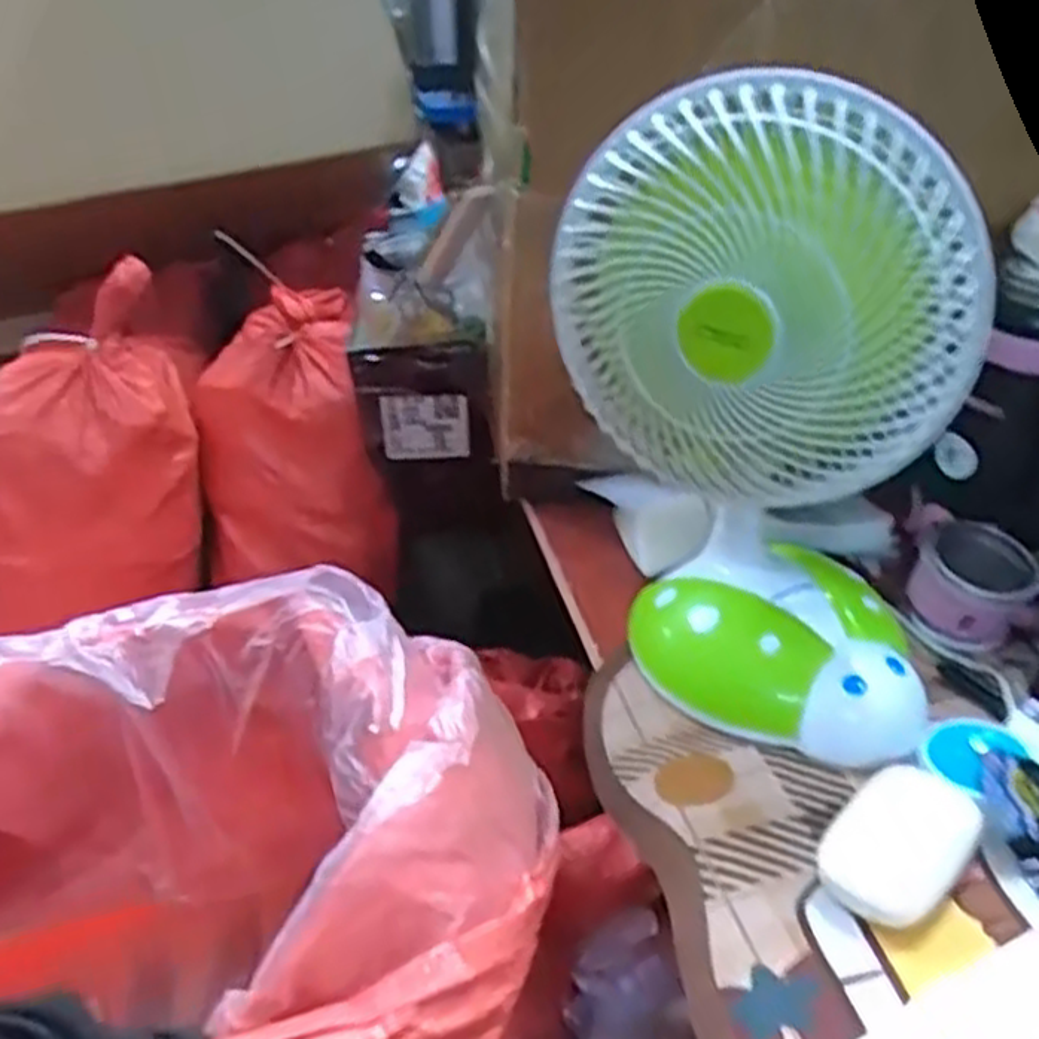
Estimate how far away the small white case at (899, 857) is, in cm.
50.1
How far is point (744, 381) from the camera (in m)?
0.489
